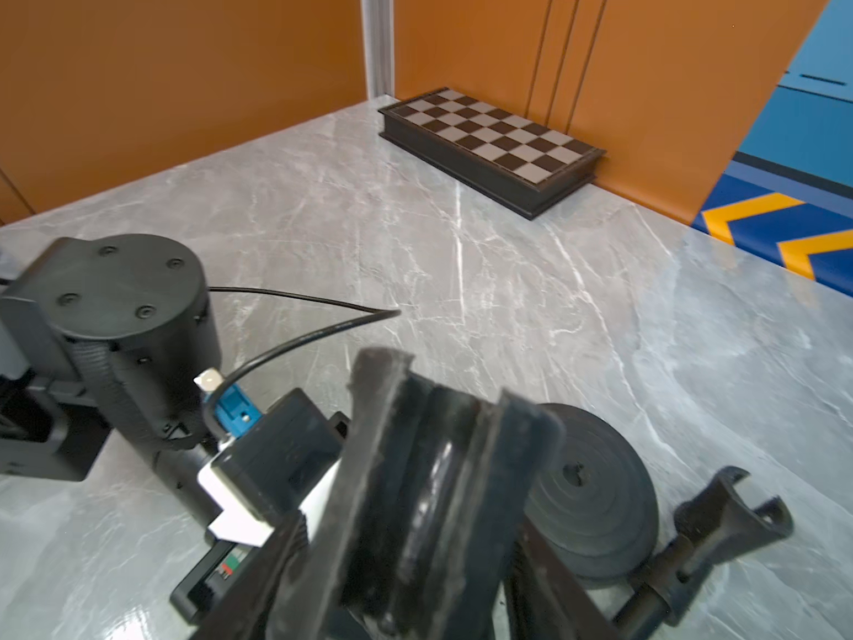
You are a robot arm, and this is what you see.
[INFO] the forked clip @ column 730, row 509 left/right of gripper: right
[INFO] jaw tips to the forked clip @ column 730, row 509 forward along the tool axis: 0.080 m
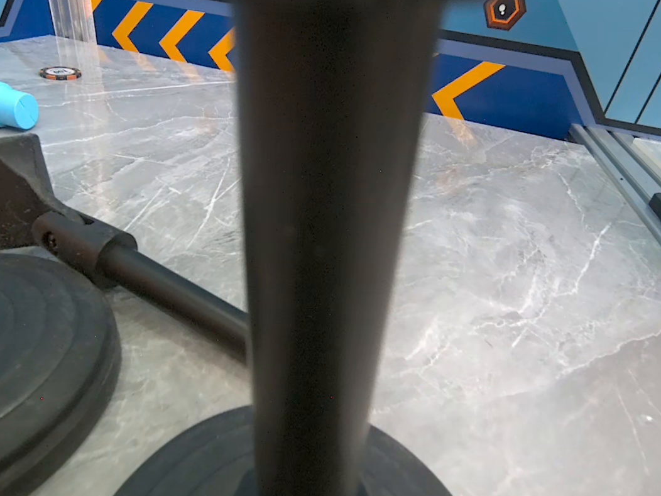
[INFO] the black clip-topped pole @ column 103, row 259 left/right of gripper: left
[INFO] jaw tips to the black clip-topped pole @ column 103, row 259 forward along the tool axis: 0.099 m
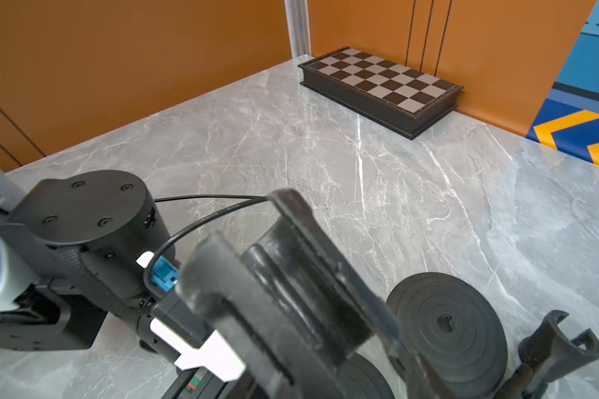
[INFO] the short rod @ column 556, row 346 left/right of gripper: right
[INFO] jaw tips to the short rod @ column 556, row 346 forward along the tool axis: 0.081 m
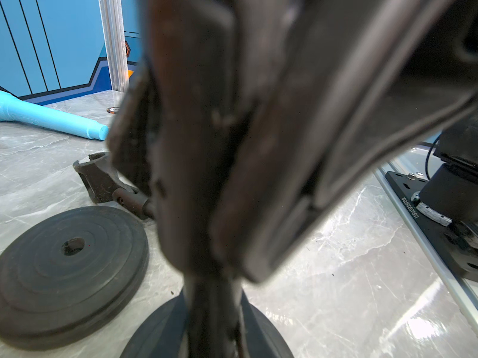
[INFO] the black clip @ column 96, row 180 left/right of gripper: left
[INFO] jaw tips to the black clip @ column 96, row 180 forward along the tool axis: 0.127 m
